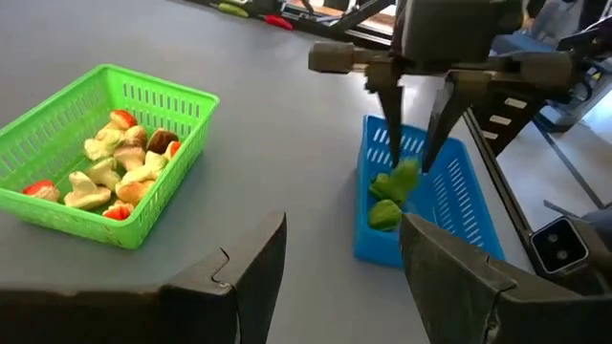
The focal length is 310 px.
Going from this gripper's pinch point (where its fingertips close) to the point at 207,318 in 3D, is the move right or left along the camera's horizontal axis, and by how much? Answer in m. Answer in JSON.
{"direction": "left", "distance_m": 0.028}

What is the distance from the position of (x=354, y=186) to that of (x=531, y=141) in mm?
2580

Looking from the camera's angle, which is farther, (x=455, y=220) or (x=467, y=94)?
(x=455, y=220)

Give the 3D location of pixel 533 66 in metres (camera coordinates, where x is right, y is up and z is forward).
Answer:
(0.154, 0.075, 0.211)

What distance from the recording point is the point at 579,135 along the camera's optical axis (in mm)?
2593

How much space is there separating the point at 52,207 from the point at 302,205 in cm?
18.6

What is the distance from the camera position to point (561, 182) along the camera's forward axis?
201.4 cm

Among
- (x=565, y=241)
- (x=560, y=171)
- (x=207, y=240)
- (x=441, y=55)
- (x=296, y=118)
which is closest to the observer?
(x=441, y=55)

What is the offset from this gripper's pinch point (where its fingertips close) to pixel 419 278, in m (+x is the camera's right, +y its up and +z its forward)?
(0.021, -0.010, -0.022)

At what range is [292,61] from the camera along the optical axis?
0.486 m

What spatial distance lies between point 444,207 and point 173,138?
274mm

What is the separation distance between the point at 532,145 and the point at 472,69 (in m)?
2.557

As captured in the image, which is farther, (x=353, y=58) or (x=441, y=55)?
(x=353, y=58)

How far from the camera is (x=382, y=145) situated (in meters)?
0.340

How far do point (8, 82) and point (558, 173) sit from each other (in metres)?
2.687

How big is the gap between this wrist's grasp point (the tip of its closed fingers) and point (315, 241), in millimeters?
167

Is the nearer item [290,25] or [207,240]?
[207,240]

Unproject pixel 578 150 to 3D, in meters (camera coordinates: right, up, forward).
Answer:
(2.099, 0.194, 2.388)

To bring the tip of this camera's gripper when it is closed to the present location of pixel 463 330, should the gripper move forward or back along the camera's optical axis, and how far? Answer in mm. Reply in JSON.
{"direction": "back", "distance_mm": 43}

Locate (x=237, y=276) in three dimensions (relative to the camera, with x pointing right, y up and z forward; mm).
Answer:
(-15, -22, 66)

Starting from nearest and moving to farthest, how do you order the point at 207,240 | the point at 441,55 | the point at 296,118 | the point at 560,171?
the point at 441,55 → the point at 207,240 → the point at 296,118 → the point at 560,171

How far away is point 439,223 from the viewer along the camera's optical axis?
12.39 inches

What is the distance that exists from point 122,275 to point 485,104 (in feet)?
2.281

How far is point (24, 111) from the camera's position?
29.6 cm

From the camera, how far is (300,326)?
0.221m

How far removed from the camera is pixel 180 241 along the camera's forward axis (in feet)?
0.797

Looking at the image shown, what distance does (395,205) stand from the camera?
29.1 cm
